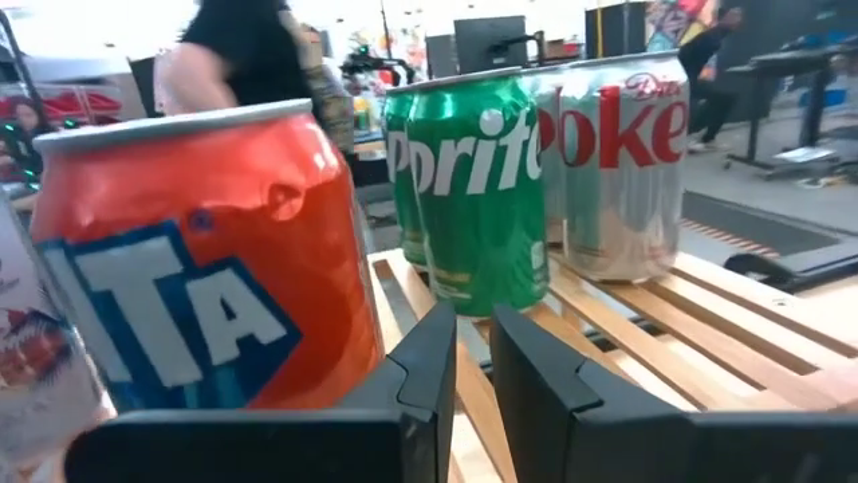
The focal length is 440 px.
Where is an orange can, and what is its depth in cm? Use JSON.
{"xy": [195, 232], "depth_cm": 8.1}
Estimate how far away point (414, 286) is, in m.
0.28
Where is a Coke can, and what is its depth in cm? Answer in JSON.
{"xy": [624, 94], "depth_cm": 20.9}
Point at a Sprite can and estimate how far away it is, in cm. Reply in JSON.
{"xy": [472, 128], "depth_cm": 18.8}
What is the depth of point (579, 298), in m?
0.24
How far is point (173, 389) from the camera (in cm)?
8.8
